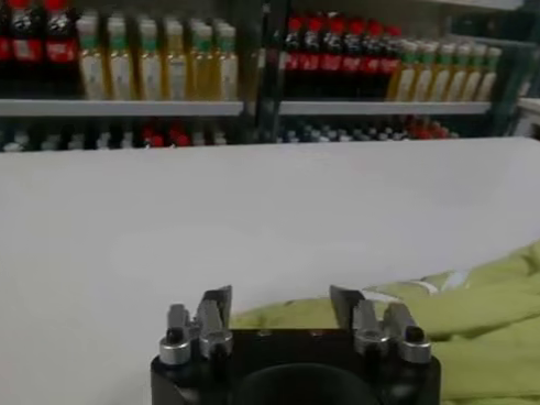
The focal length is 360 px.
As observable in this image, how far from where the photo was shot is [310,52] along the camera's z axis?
43.33 inches

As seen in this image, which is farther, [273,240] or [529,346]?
[273,240]

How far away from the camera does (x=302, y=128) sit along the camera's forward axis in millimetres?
1348

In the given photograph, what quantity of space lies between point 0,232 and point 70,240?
0.069 metres

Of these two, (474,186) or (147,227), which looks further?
(474,186)

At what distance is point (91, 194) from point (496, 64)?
4.900ft

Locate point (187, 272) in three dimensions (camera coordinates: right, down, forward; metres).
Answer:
(-0.076, 0.064, 0.330)

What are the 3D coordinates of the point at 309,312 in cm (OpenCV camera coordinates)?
(3.2, 8.9, 29.3)

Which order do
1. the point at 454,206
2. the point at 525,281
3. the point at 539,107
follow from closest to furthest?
the point at 525,281
the point at 454,206
the point at 539,107

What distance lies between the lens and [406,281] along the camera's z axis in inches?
13.14

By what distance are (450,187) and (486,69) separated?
41.03 inches

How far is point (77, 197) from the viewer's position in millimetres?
412

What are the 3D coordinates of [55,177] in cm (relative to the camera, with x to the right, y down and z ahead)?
(-26.8, -3.1, 44.4)

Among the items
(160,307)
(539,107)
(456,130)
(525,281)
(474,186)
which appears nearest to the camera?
(160,307)

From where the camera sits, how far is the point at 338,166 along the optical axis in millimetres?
572

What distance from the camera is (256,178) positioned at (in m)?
0.506

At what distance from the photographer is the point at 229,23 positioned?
3.613 ft

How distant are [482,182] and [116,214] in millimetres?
549

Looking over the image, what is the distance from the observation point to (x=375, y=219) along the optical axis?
45.2 cm

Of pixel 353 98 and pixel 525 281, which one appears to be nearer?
pixel 525 281

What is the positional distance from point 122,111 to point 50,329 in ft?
2.703

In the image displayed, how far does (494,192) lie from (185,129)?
95.9cm

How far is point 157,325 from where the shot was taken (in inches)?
10.83
